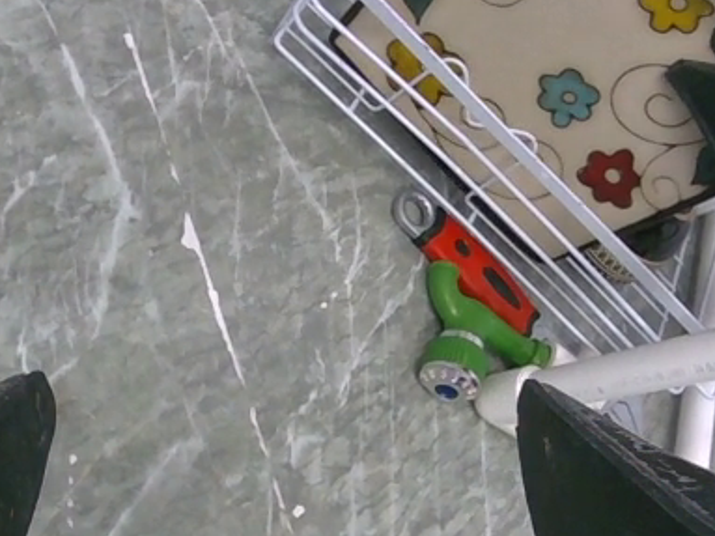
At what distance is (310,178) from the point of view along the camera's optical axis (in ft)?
1.665

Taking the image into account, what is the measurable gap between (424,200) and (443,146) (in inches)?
1.56

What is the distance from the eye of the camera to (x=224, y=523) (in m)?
0.412

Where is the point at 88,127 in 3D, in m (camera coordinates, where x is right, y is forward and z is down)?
(-0.145, 0.430, -0.075)

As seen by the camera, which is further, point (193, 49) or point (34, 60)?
point (193, 49)

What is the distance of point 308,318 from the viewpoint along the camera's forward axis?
1.566 ft

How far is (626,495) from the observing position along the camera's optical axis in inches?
3.85

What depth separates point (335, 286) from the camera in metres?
0.495

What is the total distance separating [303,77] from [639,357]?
0.268 metres

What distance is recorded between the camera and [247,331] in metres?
0.452

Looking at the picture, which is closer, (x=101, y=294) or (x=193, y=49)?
(x=101, y=294)

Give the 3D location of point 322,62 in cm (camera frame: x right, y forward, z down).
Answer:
(-2.3, 50.1, -12.6)

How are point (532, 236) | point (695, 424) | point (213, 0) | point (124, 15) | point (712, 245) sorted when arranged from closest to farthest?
1. point (124, 15)
2. point (213, 0)
3. point (532, 236)
4. point (695, 424)
5. point (712, 245)

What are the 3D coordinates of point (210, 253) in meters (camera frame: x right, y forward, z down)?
(-0.084, 0.452, -0.008)

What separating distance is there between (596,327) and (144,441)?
356 millimetres

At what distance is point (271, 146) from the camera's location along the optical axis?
496 millimetres

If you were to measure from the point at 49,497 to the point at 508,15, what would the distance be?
1.143 feet

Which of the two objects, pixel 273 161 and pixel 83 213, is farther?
pixel 273 161

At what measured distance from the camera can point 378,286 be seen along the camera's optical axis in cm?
51.4

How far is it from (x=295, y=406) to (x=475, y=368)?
0.113 metres

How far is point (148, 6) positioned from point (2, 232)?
168mm

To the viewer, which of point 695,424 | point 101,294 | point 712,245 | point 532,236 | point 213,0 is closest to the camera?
point 101,294

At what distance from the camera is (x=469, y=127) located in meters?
0.513
